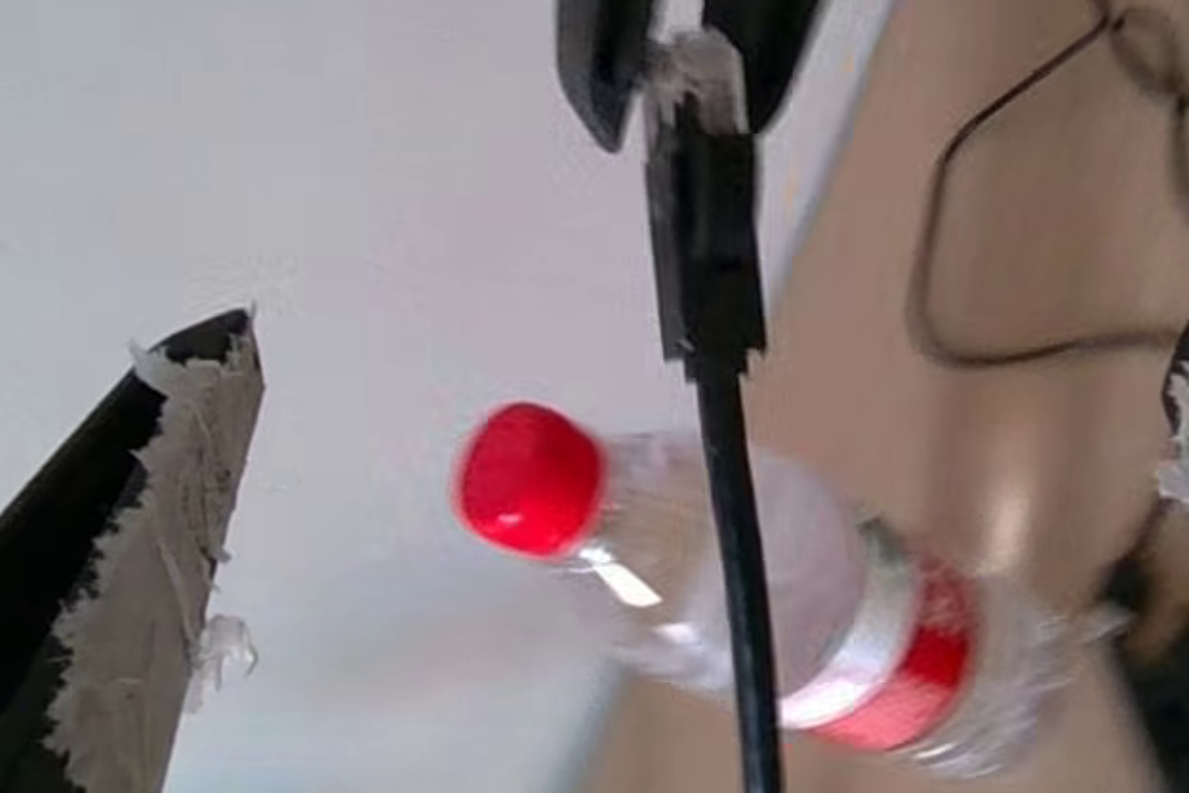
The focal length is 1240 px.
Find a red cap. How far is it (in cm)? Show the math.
Location: (528, 475)
Edge pixels: (508, 549), (555, 410)
Size in pixels = sqrt((555 - 508)**2 + (549 - 410)**2) = 147 px
Real size ~ 3.2 cm
Depth = focal length * real size / size in pixels = 1240 * 3.2 / 147 = 27.0 cm
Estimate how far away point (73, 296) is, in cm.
38.4
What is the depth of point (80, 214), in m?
0.382
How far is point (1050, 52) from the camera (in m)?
0.484
